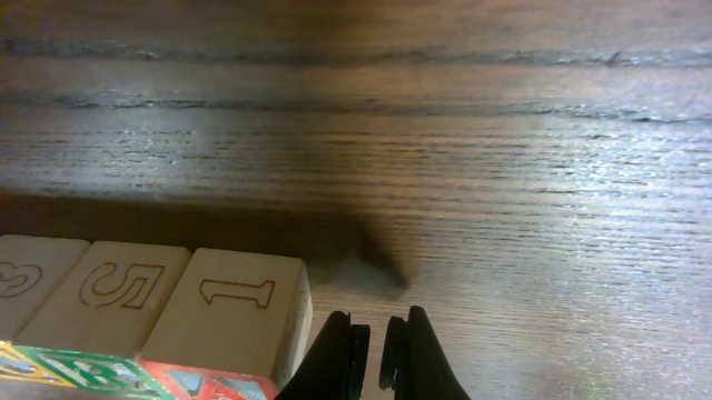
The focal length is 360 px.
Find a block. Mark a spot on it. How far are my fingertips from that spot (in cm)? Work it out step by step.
Where the fingertips would meet: pixel (352, 331), depth: about 9.5 cm
Block: pixel (234, 323), depth: about 8.0 cm
Forward = object depth - fingertip depth = 8.0 - 9.5 = -1.5 cm
Right of the fingertips: about -2.6 cm
Down from the fingertips: about -0.7 cm
Total distance = sqrt(forward^2 + right^2 + down^2) = sqrt((-1.5)^2 + (-2.6)^2 + (-0.7)^2) = 3.1 cm
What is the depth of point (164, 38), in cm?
5.7
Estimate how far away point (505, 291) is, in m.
0.092
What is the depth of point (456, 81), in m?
0.056
